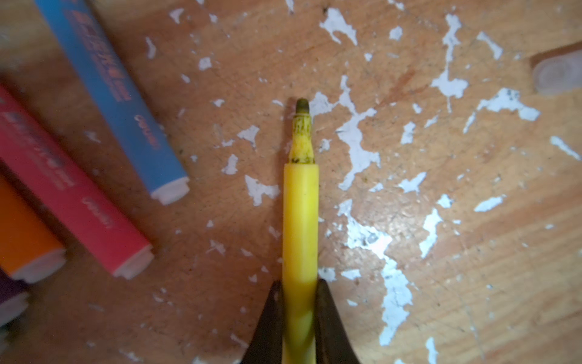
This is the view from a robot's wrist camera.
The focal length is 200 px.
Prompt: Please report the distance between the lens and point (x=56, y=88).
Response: 0.090 m or so.

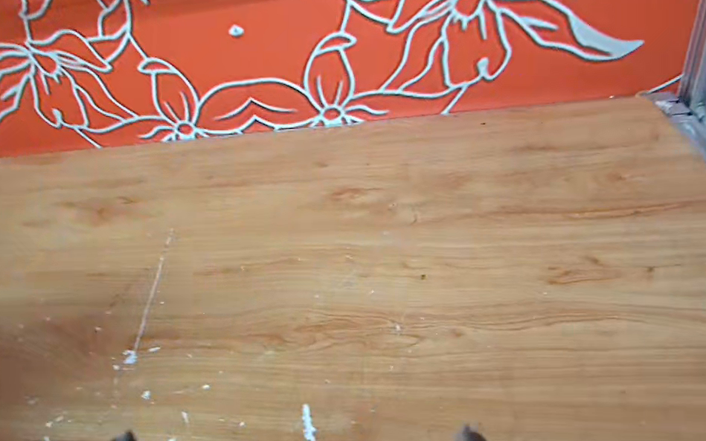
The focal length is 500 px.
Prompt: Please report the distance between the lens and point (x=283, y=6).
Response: 0.635 m or so.

